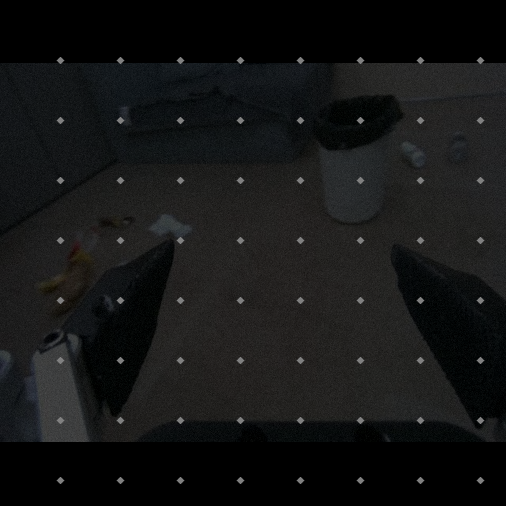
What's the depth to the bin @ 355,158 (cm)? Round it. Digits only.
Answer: 78
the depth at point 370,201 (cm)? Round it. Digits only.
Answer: 85
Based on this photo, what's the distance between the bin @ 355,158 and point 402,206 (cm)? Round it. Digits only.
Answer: 26
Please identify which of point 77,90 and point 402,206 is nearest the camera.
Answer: point 402,206
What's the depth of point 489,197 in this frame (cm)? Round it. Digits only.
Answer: 83
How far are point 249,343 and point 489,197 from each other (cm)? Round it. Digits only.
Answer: 86
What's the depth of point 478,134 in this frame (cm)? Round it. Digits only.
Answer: 113
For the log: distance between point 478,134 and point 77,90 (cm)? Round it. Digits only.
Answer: 227
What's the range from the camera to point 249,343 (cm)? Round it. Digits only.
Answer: 66
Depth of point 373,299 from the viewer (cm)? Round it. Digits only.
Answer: 67
